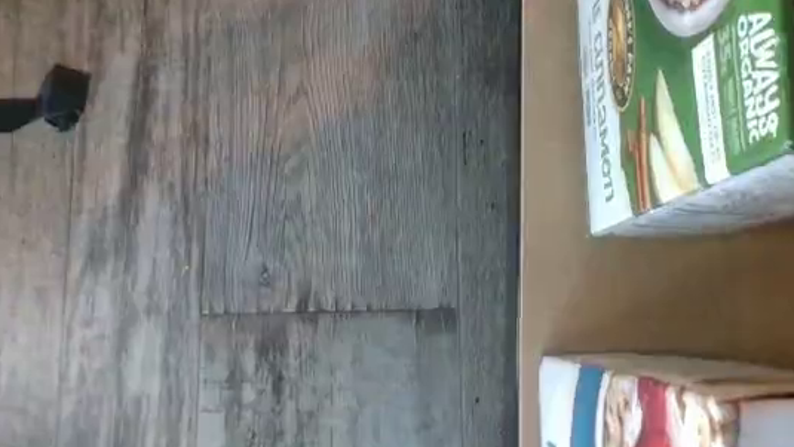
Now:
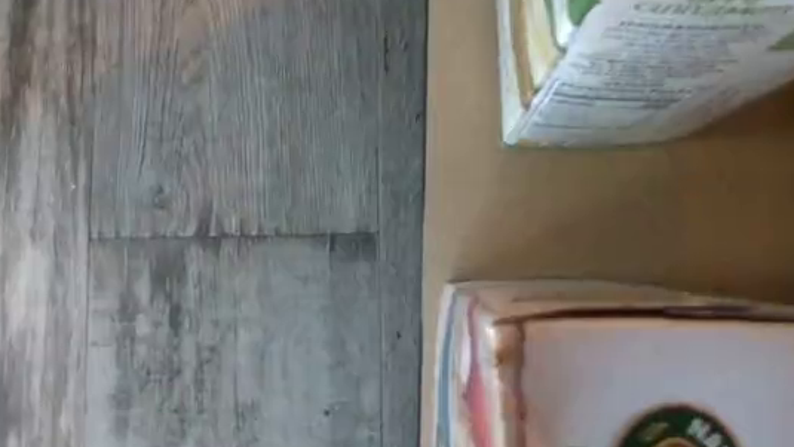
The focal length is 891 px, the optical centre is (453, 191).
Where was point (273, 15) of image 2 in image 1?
[365, 115]
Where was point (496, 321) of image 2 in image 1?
[718, 401]
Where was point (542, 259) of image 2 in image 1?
[624, 335]
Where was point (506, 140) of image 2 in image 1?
[594, 233]
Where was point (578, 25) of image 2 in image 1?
[735, 175]
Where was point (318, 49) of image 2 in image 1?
[404, 145]
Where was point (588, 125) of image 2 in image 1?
[680, 227]
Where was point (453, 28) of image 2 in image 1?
[544, 137]
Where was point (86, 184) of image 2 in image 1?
[198, 265]
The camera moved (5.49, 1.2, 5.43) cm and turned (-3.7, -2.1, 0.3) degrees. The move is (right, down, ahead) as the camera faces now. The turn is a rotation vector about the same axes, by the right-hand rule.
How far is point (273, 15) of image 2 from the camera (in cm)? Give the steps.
Same point in image 1: (365, 115)
Lens distortion: small
With the camera's turn undone = (365, 115) rotated by (3.7, 2.1, -0.3) degrees = (397, 57)
Disparity in x = 397 − 273 = 124 px
Pixels from centre = 397 − 453 = -56 px
Depth = (focal length × move right − pixels from centre × move ahead) / disparity = (891 × 5.49 − (-56) × 5.43) / 124 = (4891.59 − (-304.08)) / 124 = 5195.67 / 124 = 41.9 cm
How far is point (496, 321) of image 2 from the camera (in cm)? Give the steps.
Same point in image 1: (718, 401)
Lens distortion: small
With the camera's turn undone = (718, 401) rotated by (3.7, 2.1, -0.3) degrees = (751, 342)
Disparity in x = 751 − 496 = 255 px
Pixels from centre = 751 − 453 = 298 px
Depth = (focal length × move right − pixels from centre × move ahead) / disparity = (891 × 5.49 − 298 × 5.43) / 255 = (4891.59 − 1618.14) / 255 = 3273.45 / 255 = 12.8 cm
